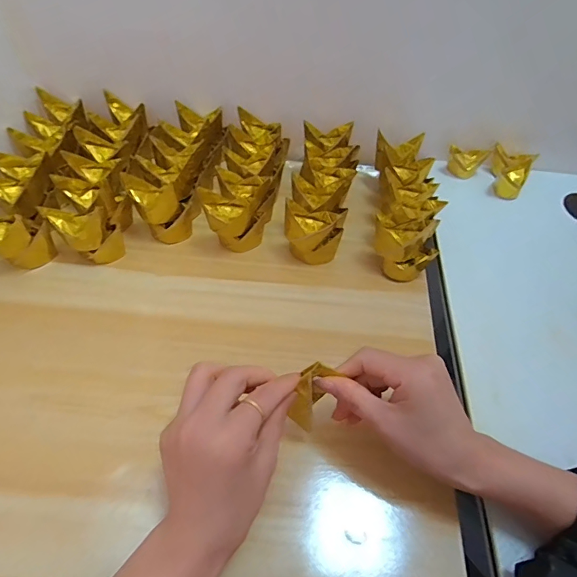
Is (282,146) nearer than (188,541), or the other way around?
(188,541)

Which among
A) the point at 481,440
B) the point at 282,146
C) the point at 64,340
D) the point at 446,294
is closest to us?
the point at 481,440

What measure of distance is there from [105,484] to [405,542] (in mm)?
330

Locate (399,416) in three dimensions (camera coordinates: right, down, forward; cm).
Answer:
(7.3, 8.4, 27.8)

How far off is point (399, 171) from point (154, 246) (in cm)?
28.7

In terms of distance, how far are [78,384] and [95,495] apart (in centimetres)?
9.4

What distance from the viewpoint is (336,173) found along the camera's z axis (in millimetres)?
473

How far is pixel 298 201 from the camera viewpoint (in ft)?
1.464

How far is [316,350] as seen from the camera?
389 millimetres

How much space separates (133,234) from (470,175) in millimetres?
412

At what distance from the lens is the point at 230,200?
43.9 cm

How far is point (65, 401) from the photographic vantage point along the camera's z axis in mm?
351

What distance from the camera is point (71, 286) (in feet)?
1.381

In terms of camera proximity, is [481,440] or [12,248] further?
[12,248]

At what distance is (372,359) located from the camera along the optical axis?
290 mm

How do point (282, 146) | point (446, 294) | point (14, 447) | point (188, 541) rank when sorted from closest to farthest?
point (188, 541), point (14, 447), point (446, 294), point (282, 146)

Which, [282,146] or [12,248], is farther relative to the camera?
[282,146]

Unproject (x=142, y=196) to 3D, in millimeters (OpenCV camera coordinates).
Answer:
(-148, -94, 441)

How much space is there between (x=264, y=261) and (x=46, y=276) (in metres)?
0.217

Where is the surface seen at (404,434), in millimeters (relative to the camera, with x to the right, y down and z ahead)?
(76, 96, 278)

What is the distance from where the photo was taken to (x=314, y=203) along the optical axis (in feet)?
1.506

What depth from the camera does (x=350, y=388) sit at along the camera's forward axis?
0.291 m

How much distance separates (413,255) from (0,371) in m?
0.393
